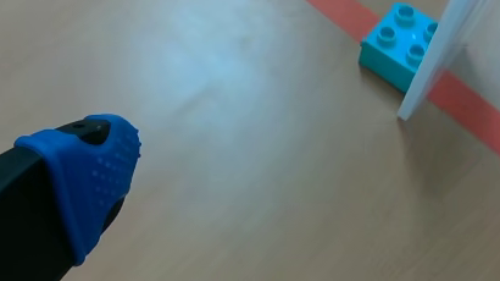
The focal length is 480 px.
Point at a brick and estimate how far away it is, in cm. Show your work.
Location: (396, 43)
Edge pixels: (378, 76), (418, 10)
Apparent span = sqrt((418 - 378)^2 + (76 - 10)^2) = 77 px
Physical span ≈ 3.5 cm
Distance = focal length * physical span / apparent span = 480 * 3.5 / 77 = 21.8 cm
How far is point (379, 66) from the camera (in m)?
0.226
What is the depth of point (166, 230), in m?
0.198
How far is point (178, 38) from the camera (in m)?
0.231
